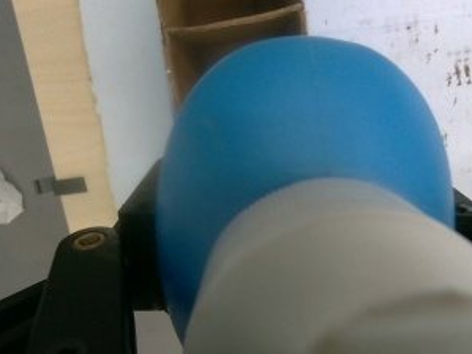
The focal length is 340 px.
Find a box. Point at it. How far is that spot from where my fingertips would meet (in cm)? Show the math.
Where the fingertips would meet: pixel (278, 187), depth: about 11.4 cm
Box: pixel (223, 10), depth: about 38.6 cm
Ahead = object depth - fingertip depth = 38.6 - 11.4 = 27.2 cm
Right of the fingertips: about -3.9 cm
Down from the fingertips: about -18.1 cm
Distance = sqrt(ahead^2 + right^2 + down^2) = sqrt(27.2^2 + (-3.9)^2 + (-18.1)^2) = 32.9 cm
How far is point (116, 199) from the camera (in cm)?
44.1
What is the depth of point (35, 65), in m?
0.415
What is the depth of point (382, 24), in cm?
38.7
